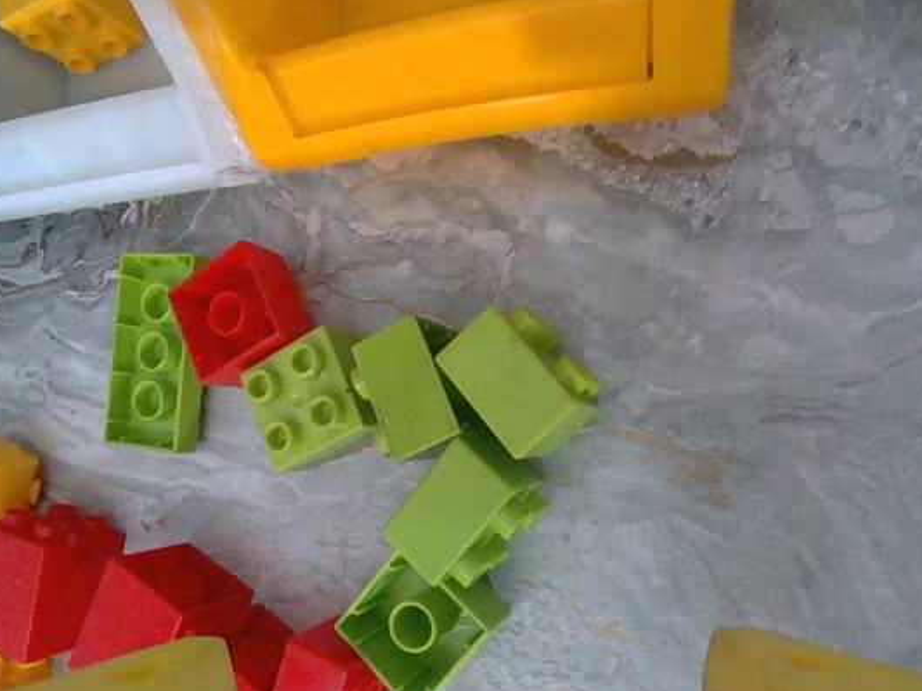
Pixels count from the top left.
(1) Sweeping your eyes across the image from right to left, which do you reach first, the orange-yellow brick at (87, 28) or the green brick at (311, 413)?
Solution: the green brick
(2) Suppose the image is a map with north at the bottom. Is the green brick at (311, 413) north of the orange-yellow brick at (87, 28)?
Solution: yes
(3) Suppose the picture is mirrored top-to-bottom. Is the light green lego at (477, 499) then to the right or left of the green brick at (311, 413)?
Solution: right
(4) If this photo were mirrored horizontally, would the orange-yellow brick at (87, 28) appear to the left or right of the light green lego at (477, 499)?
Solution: right
